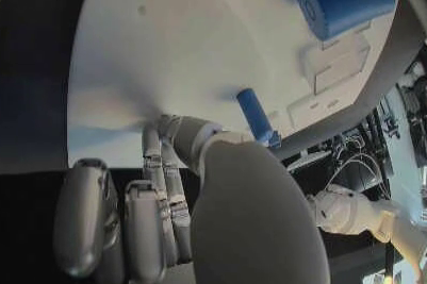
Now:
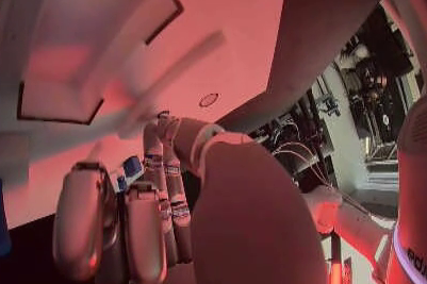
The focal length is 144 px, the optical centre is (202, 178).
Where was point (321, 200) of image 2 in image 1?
[382, 208]
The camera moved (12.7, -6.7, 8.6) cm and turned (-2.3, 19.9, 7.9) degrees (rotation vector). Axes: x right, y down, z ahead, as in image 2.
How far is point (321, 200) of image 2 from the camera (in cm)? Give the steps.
Match in image 1: (382, 208)
Lens distortion: too large to triangulate
Depth ~ 38.3 cm
